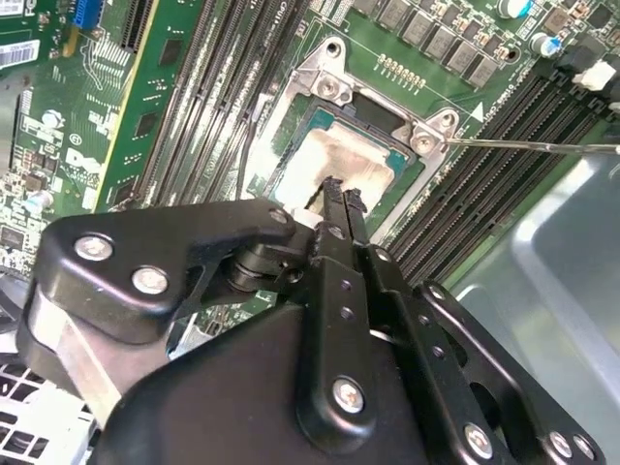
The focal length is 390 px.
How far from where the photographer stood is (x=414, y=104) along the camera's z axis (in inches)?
6.23

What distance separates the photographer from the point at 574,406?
131mm

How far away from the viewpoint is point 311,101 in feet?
0.52

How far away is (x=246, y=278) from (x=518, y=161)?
13.4 centimetres

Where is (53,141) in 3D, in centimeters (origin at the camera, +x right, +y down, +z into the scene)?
(-11.5, -4.0, 17.2)

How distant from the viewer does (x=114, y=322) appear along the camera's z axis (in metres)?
0.06

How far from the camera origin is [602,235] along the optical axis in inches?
5.94

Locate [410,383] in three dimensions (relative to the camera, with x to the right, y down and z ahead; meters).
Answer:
(0.021, 0.032, 0.079)

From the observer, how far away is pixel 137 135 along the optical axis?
0.15 metres

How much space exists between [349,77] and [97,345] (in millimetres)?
129

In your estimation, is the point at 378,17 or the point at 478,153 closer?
the point at 378,17

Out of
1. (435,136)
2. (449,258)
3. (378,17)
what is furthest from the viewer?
(449,258)

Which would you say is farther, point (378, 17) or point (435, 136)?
point (435, 136)

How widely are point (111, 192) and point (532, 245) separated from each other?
18.7 cm

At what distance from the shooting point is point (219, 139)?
0.549 feet

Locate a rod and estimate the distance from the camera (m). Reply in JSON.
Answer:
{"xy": [533, 147], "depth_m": 0.119}

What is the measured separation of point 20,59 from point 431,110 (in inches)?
5.79

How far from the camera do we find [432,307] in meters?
0.11
